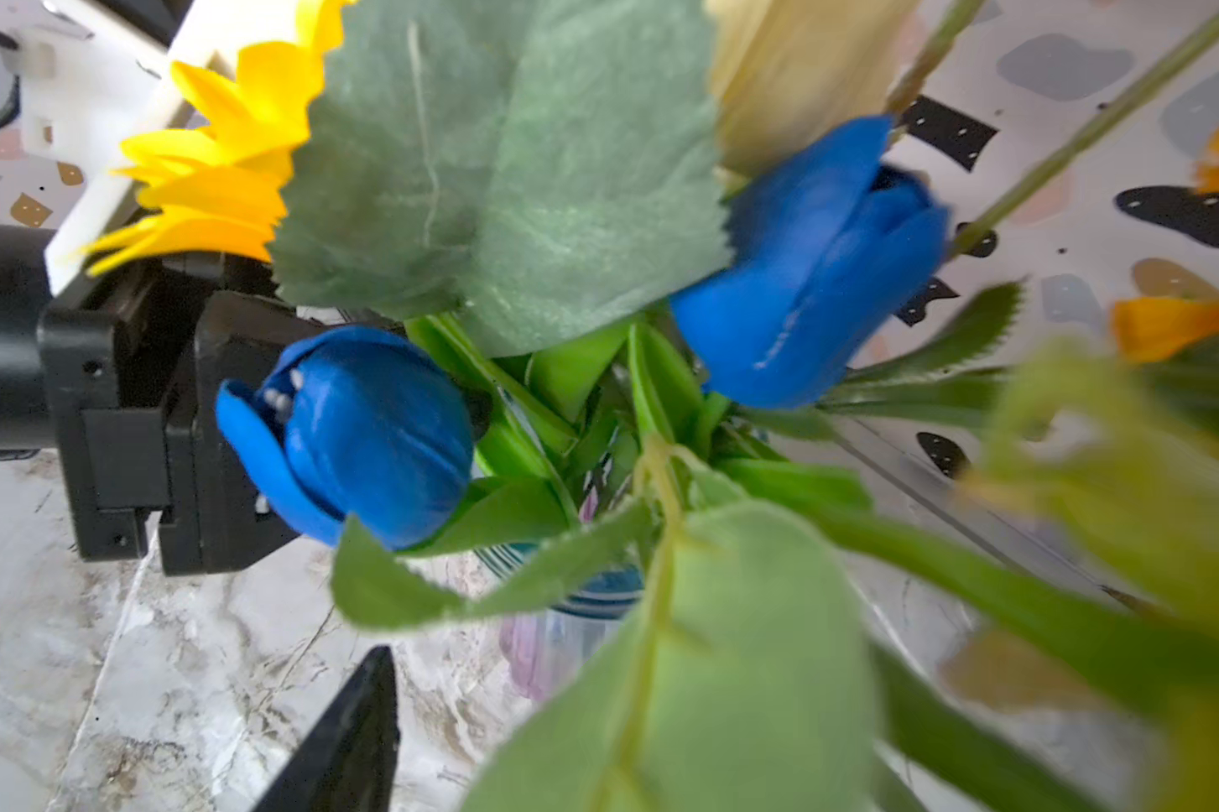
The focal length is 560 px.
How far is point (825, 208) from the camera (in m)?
0.076
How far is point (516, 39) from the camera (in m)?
0.064
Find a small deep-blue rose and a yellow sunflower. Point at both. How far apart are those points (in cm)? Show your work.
Small deep-blue rose: pixel (839, 248), depth: about 7.5 cm
Yellow sunflower: pixel (212, 172), depth: about 8.5 cm
Difference across the image: about 9.0 cm
Depth difference = 8.5 - 7.5 = 1.0 cm
Straight-line distance = sqrt(difference across the image^2 + depth difference^2) = sqrt(9.0^2 + 1.0^2) = 9.1 cm
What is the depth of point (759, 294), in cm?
8.3
